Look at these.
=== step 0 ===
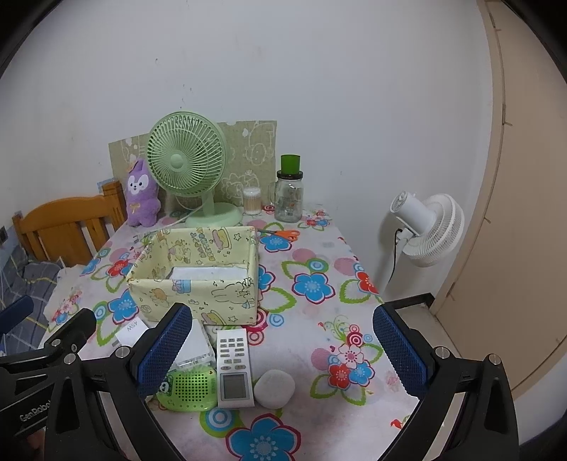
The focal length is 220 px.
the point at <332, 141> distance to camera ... 25.8 inches
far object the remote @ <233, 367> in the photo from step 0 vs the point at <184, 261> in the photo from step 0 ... The point at <184, 261> in the photo from step 0
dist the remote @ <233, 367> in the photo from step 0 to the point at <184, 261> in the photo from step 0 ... 10.1 inches
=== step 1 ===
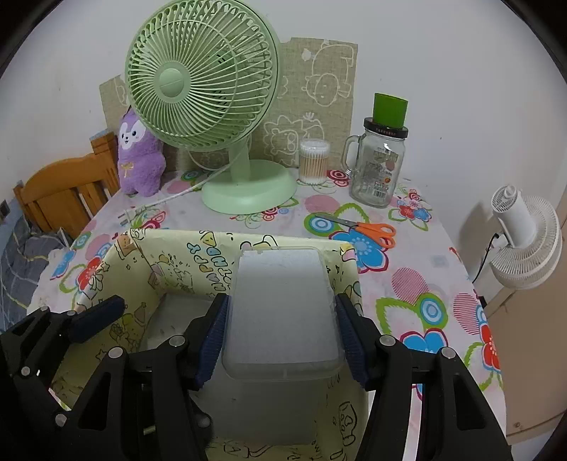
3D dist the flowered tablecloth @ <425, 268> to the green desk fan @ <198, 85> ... 13.9 inches
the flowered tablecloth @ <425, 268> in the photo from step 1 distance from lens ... 9.8 inches
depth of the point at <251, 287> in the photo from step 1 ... 4.6 inches
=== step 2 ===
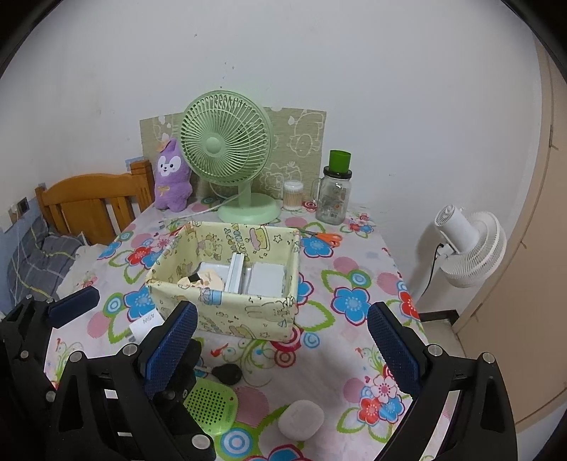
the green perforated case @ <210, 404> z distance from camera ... 7.9 inches
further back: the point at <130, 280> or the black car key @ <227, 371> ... The point at <130, 280>
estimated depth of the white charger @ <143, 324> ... 10.4 inches
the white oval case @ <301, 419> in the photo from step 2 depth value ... 7.3 inches
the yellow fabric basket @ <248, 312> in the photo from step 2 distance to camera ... 9.7 inches
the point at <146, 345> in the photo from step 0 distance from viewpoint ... 2.7 inches
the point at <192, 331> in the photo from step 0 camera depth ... 10.8 inches
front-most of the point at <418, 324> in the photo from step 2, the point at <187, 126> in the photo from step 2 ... The point at <418, 324> in the photo from step 2
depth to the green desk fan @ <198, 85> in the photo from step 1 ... 6.6 inches
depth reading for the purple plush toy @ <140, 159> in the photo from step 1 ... 13.7 inches
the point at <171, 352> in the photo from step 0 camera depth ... 3.2 inches
